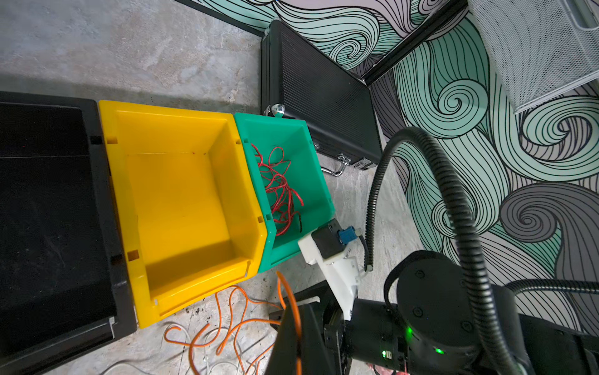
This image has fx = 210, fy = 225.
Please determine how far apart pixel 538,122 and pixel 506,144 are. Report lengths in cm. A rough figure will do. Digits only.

6

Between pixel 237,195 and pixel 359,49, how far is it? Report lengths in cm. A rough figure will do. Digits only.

62

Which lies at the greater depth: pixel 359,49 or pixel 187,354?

pixel 359,49

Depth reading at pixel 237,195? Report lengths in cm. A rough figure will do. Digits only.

25

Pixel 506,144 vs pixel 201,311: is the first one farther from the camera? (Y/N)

Y

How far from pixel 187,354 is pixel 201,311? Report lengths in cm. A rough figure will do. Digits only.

4

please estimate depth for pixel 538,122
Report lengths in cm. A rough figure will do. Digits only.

48

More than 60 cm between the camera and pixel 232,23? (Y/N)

N

